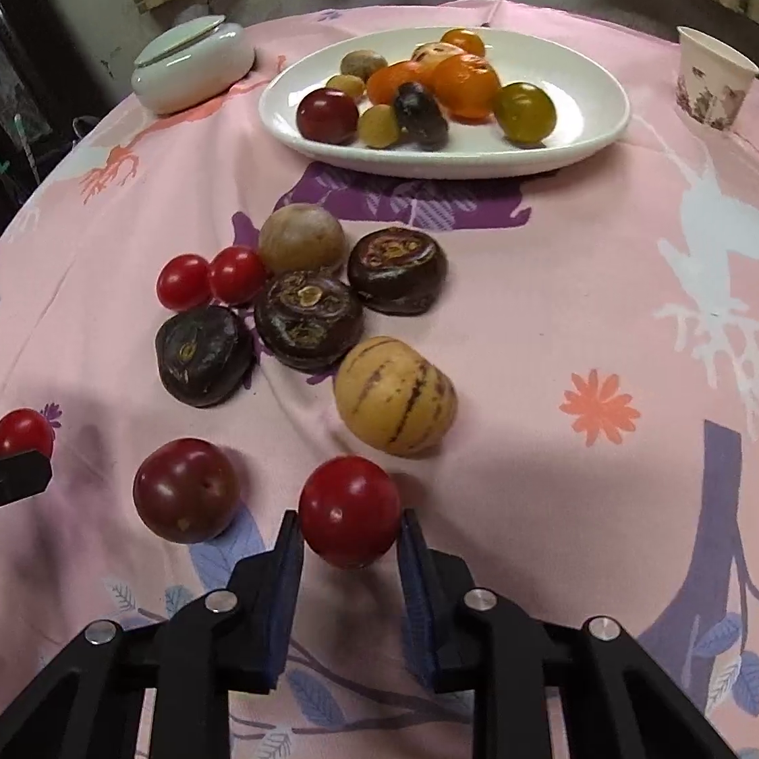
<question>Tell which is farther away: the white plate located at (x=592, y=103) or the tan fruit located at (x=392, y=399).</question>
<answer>The white plate, by depth.</answer>
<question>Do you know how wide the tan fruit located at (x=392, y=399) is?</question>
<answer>The tan fruit located at (x=392, y=399): about 0.040 metres.</answer>
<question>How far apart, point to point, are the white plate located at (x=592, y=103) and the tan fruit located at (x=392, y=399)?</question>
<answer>I get 0.273 metres.</answer>
